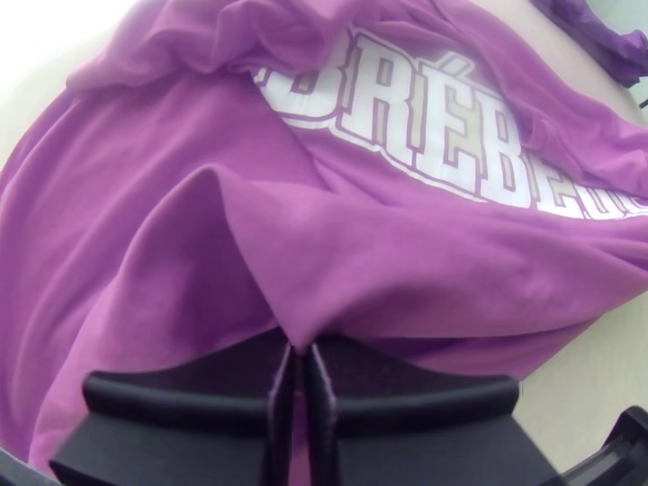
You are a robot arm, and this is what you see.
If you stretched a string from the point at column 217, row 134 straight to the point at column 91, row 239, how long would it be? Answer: I'd say 69 millimetres.
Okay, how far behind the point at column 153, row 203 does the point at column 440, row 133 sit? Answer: Approximately 48 millimetres.
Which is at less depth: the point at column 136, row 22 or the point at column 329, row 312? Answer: Closer: the point at column 329, row 312
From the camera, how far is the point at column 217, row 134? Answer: Approximately 122 millimetres.
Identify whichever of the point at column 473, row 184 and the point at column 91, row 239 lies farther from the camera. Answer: I'd go with the point at column 473, row 184.
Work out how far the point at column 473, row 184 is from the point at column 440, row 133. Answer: Close to 33 millimetres.
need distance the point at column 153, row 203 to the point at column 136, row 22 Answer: It's about 100 millimetres.
